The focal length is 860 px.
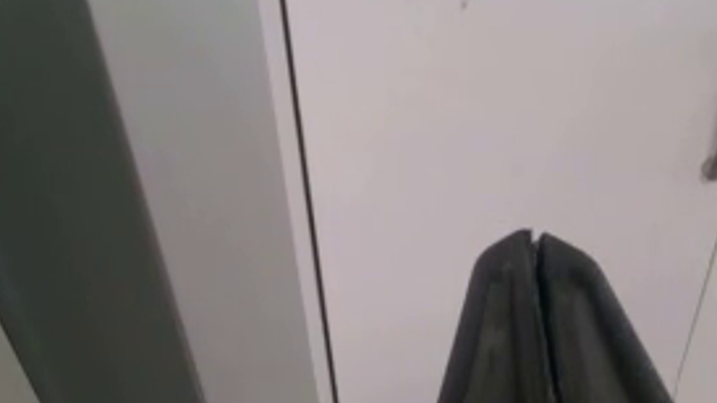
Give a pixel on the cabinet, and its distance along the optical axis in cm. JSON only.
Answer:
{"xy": [522, 129], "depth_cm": 42.4}

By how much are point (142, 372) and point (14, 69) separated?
293mm

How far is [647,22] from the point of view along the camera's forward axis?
390mm

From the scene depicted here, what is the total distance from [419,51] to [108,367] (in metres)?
0.382

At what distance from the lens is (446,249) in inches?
18.50

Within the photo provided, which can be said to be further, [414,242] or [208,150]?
[208,150]

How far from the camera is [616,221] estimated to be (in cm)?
46.4

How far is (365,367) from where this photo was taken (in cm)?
52.8

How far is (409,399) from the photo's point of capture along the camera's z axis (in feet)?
1.801

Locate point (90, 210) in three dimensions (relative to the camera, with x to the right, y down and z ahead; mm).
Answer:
(-188, 9, 643)

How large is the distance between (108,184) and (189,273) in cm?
17.5

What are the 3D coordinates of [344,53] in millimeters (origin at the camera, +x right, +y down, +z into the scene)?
(-6, -64, 395)

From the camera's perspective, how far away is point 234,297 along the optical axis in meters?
0.859

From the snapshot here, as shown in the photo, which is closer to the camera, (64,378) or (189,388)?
(64,378)

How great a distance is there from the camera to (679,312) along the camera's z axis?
0.513 m

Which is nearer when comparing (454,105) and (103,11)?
(454,105)

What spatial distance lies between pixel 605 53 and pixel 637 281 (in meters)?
0.157

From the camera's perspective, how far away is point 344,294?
0.487 m
